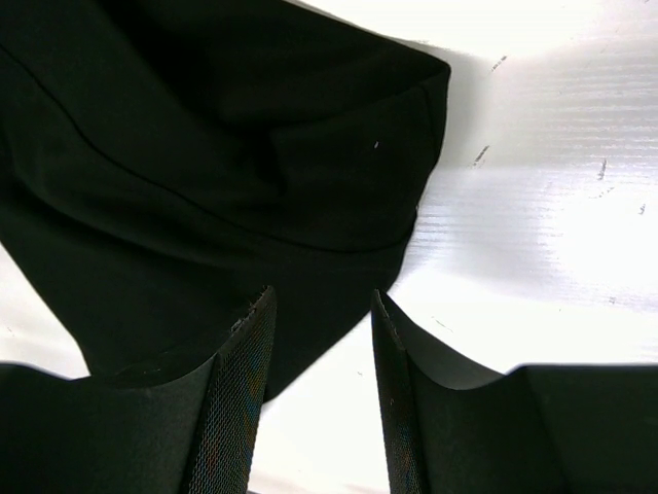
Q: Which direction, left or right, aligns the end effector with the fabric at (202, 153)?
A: Left
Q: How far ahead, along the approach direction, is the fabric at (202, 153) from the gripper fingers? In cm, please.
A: 7.8 centimeters
